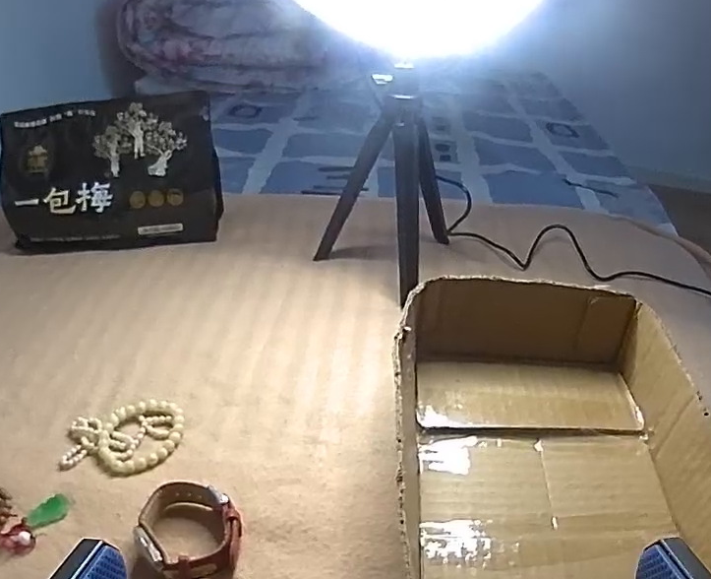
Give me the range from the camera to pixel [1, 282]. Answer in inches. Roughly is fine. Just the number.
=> 21
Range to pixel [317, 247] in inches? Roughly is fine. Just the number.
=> 24
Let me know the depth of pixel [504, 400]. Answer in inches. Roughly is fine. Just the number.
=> 15
